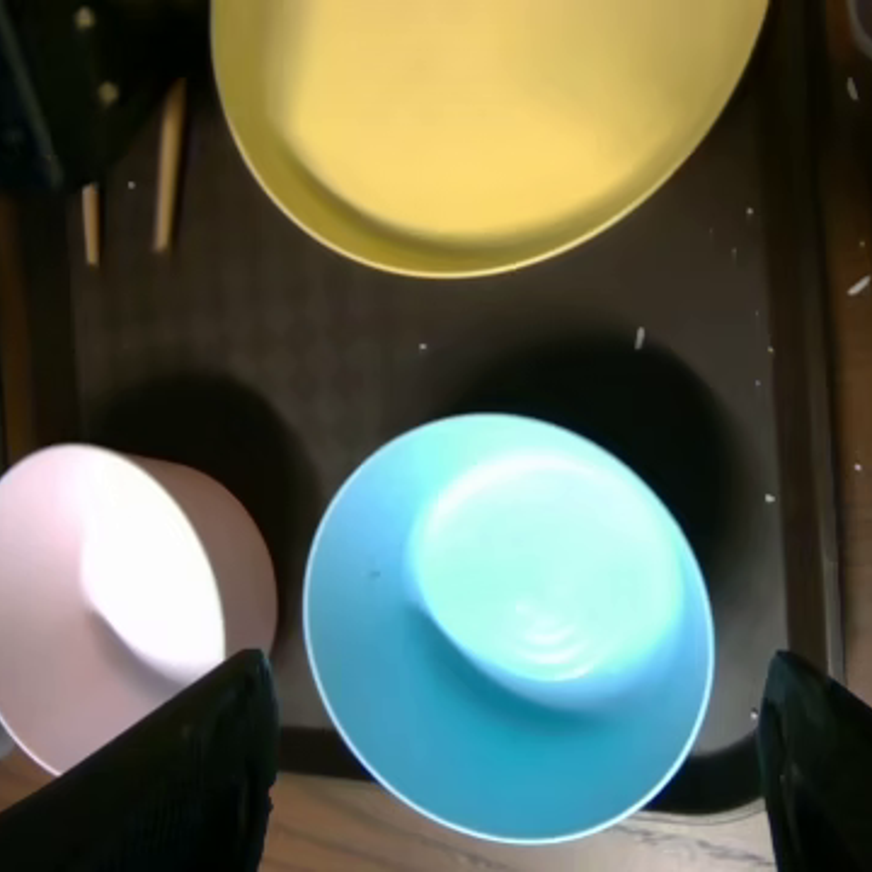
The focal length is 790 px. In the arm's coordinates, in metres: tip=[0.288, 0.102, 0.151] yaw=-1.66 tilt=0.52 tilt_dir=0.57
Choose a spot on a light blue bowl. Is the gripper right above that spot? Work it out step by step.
Light blue bowl: at (512, 633)
Spot straight below the gripper: (668, 545)
Offset right in the image ≈ -0.055 m
Offset up in the image ≈ -0.036 m
Image right, in the arm's axes = (cos(yaw), sin(yaw)) = (cos(-1.66), sin(-1.66)) = (-0.089, -0.996)
Image up, in the arm's axes = (-sin(yaw), cos(yaw)) = (0.996, -0.089)
Move = offset right × image right + offset up × image up = -0.055 × (-0.089, -0.996) + (-0.036) × (0.996, -0.089) = (-0.031, 0.058) m
Target = tip + move = (0.288, 0.102) + (-0.031, 0.058) = (0.257, 0.160) m
Length of the move = √((-0.031)² + 0.058²) = 0.066 m
Lined up (within 0.02 m)? 0.066 ≥ 0.02, so no
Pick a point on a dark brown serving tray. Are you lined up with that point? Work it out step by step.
Dark brown serving tray: at (243, 359)
Spot straight below the gripper: (668, 545)
Offset right in the image ≈ -0.162 m
Offset up in the image ≈ 0.057 m
Image right, in the arm's axes = (cos(yaw), sin(yaw)) = (cos(-1.66), sin(-1.66)) = (-0.089, -0.996)
Image up, in the arm's axes = (-sin(yaw), cos(yaw)) = (0.996, -0.089)
Move = offset right × image right + offset up × image up = -0.162 × (-0.089, -0.996) + 0.057 × (0.996, -0.089) = (0.071, 0.156) m
Target = tip + move = (0.288, 0.102) + (0.071, 0.156) = (0.359, 0.258) m
Length of the move = √(0.071² + 0.156²) = 0.171 m
Lined up (within 0.02 m)? 0.171 ≥ 0.02, so no
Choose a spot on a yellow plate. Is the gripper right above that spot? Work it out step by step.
Yellow plate: at (459, 129)
Spot straight below the gripper: (668, 545)
Offset right in the image ≈ -0.073 m
Offset up in the image ≈ 0.131 m
Image right, in the arm's axes = (cos(yaw), sin(yaw)) = (cos(-1.66), sin(-1.66)) = (-0.089, -0.996)
Image up, in the arm's axes = (-sin(yaw), cos(yaw)) = (0.996, -0.089)
Move = offset right × image right + offset up × image up = -0.073 × (-0.089, -0.996) + 0.131 × (0.996, -0.089) = (0.137, 0.061) m
Target = tip + move = (0.288, 0.102) + (0.137, 0.061) = (0.425, 0.163) m
Length of the move = √(0.137² + 0.061²) = 0.150 m
Lined up (within 0.02 m)? 0.150 ≥ 0.02, so no
